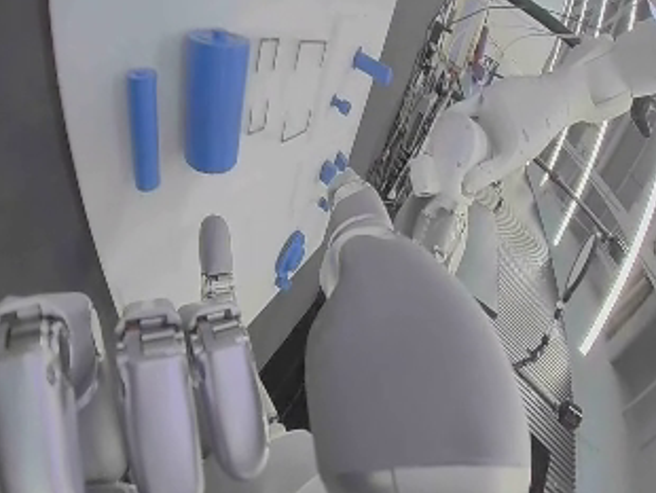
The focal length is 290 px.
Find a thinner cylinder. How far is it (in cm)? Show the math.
Pixel: (142, 128)
Edges: (140, 68), (147, 191)
Span in pixels = √((147 − 140)² + (191 − 68)²) = 123 px
Physical span ≈ 5.0 cm
Depth = focal length × physical span / span in pixels = 290 × 5.0 / 123 = 11.8 cm
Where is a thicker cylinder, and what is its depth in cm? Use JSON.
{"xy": [214, 102], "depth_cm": 13.0}
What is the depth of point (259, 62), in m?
0.181
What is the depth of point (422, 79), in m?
0.616
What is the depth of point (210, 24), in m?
0.134
